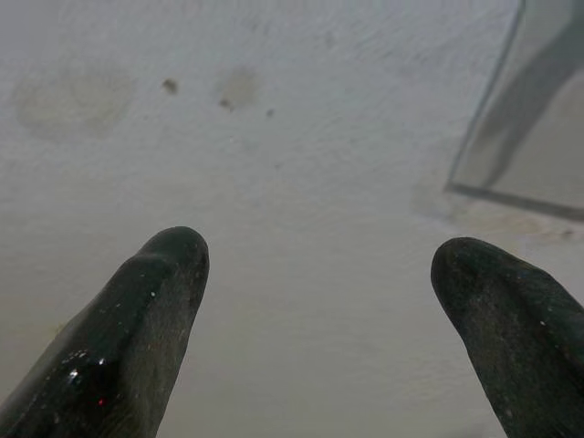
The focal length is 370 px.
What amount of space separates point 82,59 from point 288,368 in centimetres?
25.1

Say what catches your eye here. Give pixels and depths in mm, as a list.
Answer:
- pale grey wall (301, 164): 219 mm

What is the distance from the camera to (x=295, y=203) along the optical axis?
0.23 metres

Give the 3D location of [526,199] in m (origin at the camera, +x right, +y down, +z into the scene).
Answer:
(0.138, -0.011, 0.222)

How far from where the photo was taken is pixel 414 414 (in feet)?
1.02

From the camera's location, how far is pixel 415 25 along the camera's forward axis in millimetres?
184

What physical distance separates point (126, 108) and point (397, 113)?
15.3cm

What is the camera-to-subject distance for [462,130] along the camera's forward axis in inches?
8.10

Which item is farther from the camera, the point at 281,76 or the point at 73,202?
the point at 73,202

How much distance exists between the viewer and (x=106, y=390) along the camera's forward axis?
56 millimetres

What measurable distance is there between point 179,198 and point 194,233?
142mm

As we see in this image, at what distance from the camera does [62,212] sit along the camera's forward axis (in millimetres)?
240

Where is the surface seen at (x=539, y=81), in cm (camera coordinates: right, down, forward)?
(12.6, -7.1, 19.1)

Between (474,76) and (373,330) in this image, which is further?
(373,330)

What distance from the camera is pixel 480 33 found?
184mm

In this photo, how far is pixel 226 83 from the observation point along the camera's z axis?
201 millimetres

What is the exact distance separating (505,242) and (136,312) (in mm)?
236

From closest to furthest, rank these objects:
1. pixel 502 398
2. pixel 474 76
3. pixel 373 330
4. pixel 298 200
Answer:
pixel 502 398, pixel 474 76, pixel 298 200, pixel 373 330
